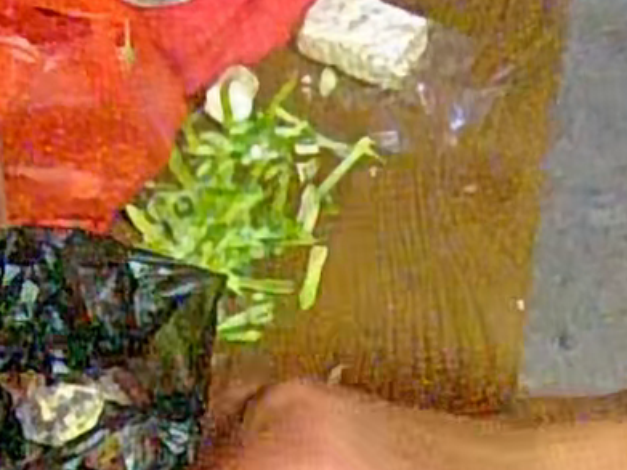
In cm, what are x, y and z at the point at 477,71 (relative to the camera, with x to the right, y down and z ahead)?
(13.5, -13.4, 93.9)

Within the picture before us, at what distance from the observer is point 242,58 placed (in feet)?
3.068

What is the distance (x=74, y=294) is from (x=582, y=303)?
1132 mm

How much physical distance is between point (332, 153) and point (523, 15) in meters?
0.403

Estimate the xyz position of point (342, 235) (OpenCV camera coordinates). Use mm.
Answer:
(22, 0, 854)

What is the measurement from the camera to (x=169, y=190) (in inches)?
34.24

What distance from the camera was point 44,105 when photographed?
2.540 ft

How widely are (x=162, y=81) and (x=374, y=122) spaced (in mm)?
172

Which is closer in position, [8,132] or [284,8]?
[8,132]

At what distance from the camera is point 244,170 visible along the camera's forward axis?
89.3 centimetres

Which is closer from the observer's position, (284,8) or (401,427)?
(401,427)

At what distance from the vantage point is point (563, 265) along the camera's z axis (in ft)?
5.650

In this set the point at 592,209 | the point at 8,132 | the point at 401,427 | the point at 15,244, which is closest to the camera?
the point at 401,427

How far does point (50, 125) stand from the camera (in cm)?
78.3

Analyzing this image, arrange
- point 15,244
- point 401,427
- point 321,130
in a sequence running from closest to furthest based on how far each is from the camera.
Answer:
point 401,427 < point 15,244 < point 321,130

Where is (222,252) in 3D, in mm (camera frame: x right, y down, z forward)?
(-68, 13, 836)

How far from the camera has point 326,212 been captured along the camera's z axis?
0.867 meters

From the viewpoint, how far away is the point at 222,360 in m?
0.798

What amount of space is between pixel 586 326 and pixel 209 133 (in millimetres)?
916

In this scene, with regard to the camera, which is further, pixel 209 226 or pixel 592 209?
pixel 592 209

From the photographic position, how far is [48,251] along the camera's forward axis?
68.0 centimetres

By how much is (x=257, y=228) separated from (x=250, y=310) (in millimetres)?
73

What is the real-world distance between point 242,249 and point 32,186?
0.157 metres
